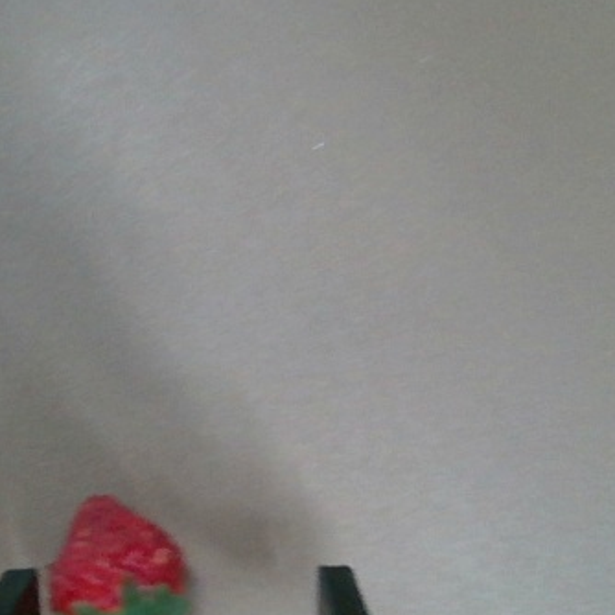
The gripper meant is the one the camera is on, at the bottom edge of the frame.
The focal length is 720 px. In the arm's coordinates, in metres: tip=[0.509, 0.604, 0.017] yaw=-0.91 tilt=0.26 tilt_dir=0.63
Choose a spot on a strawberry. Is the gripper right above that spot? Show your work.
Strawberry: at (116, 575)
Going straight down, the gripper lands at: (178, 596)
Error right in the image ~ -0.014 m
Error up in the image ~ 0.005 m
Image right, in the arm's axes = (cos(yaw), sin(yaw)) = (cos(-0.91), sin(-0.91)) = (0.614, -0.790)
Image up, in the arm's axes = (-sin(yaw), cos(yaw)) = (0.790, 0.614)
Move = error right * image right + error up * image up = -0.014 * (0.614, -0.790) + 0.005 * (0.790, 0.614) = (-0.005, 0.014) m
New position = tip + move = (0.509, 0.604) + (-0.005, 0.014) = (0.504, 0.618) m
Length of the move = sqrt((-0.005)**2 + 0.014**2) = 0.015 m
Lined up (within 0.02 m)? 0.015 < 0.02, so yes
